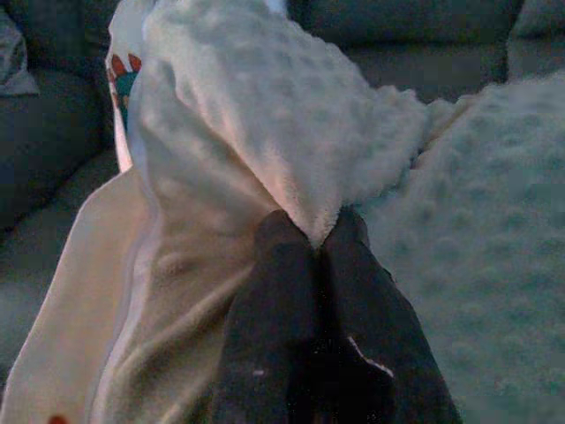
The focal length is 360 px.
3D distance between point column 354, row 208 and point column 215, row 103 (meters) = 0.052
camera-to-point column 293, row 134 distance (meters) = 0.104
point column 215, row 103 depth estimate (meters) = 0.107
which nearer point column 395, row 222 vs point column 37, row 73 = point column 395, row 222
